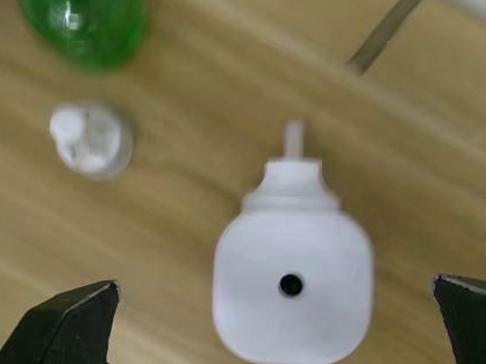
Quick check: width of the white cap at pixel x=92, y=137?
Maybe 1.2 inches.
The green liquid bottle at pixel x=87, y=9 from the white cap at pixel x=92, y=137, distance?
Close to 1.7 inches.
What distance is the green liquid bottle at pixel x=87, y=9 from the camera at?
It's 6.1 inches away.
